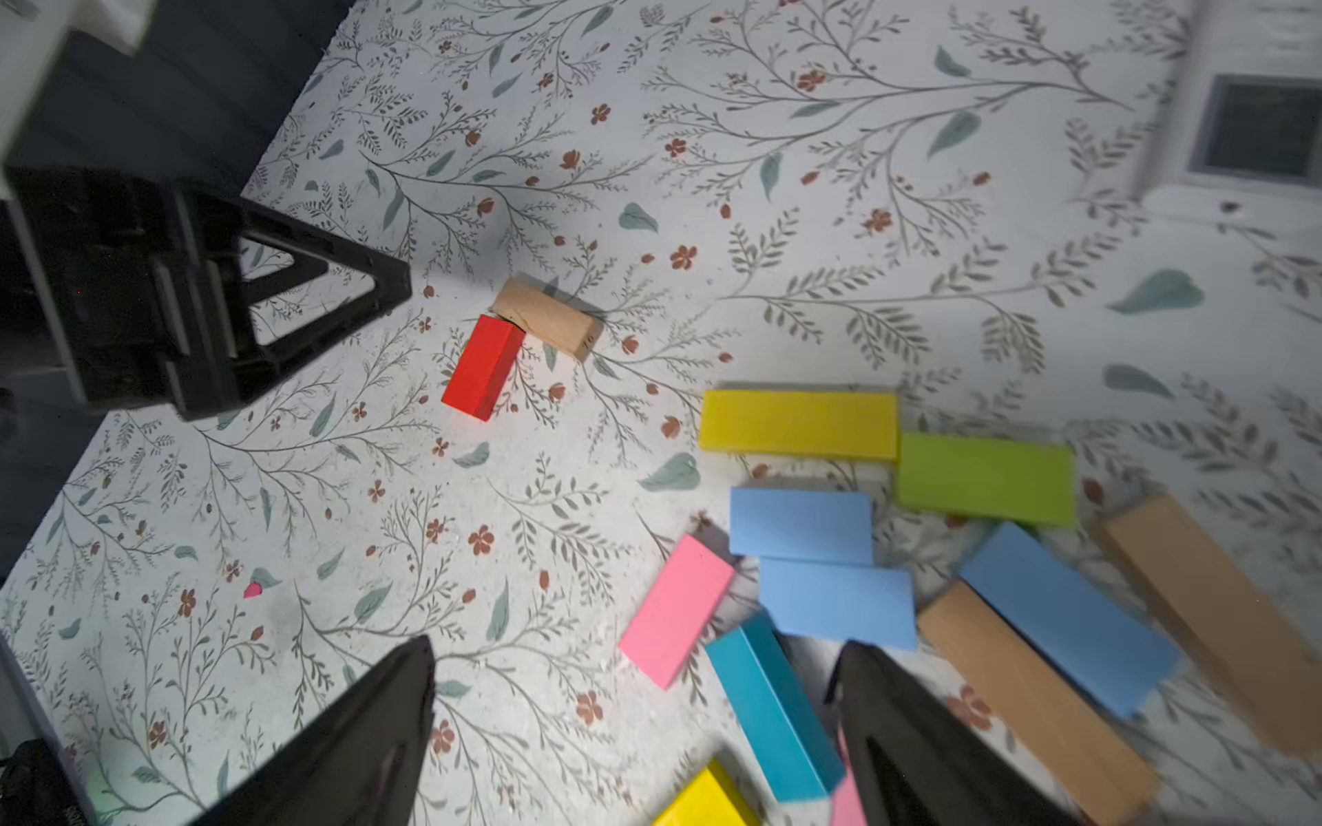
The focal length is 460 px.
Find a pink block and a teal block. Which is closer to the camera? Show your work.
Pink block: at (675, 610), depth ≈ 21.4 cm
Teal block: at (773, 714), depth ≈ 18.0 cm
Depths: 18.0 < 21.4
Closer: teal block
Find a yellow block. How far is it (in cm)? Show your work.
Location: (797, 425)
Opposite edges: (701, 415), (900, 429)
Size in pixels = √((900 - 701)² + (429 - 415)²) = 199 px
True size ≈ 9.0 cm
Distance = focal length × true size / size in pixels = 460 × 9.0 / 199 = 20.8 cm
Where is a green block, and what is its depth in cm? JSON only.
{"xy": [985, 480], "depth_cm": 19.0}
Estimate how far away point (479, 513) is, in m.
0.280
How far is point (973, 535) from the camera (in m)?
0.198
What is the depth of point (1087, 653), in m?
0.164
